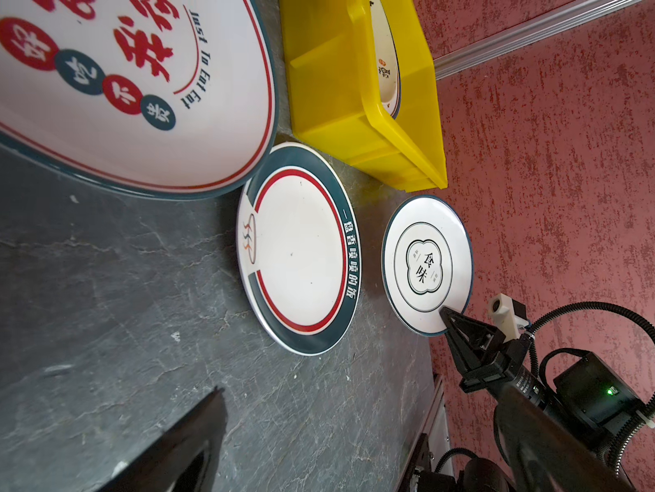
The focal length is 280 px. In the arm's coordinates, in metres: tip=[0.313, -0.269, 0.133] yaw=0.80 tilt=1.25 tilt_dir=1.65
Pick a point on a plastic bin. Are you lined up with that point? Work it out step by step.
Plastic bin: at (342, 120)
Where the gripper would land if lowered vertically: (148, 387)
Error right in the picture ≈ 0.079 m
Error up in the picture ≈ 0.197 m
Picture right, in the arm's axes = (cos(yaw), sin(yaw)) = (cos(0.80), sin(0.80)) = (0.697, 0.717)
Picture up, in the arm's axes = (-sin(yaw), cos(yaw)) = (-0.717, 0.697)
Move = error right × picture right + error up × picture up = 0.079 × (0.697, 0.717) + 0.197 × (-0.717, 0.697) = (-0.086, 0.194) m
Goal = tip + move = (0.313, -0.269) + (-0.086, 0.194) = (0.227, -0.075) m
Length of the move = √((-0.086)² + 0.194²) = 0.212 m
Lined up (within 0.02 m)? 0.212 ≥ 0.02, so no
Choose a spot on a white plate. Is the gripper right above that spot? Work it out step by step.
White plate: at (427, 248)
Where the gripper would land if lowered vertically: (148, 387)
Error right in the picture ≈ 0.308 m
Error up in the picture ≈ 0.150 m
Picture right, in the arm's axes = (cos(yaw), sin(yaw)) = (cos(0.80), sin(0.80)) = (0.697, 0.717)
Picture up, in the arm's axes = (-sin(yaw), cos(yaw)) = (-0.717, 0.697)
Move = error right × picture right + error up × picture up = 0.308 × (0.697, 0.717) + 0.150 × (-0.717, 0.697) = (0.107, 0.325) m
Goal = tip + move = (0.313, -0.269) + (0.107, 0.325) = (0.420, 0.056) m
Length of the move = √(0.107² + 0.325²) = 0.342 m
Lined up (within 0.02 m)? 0.342 ≥ 0.02, so no
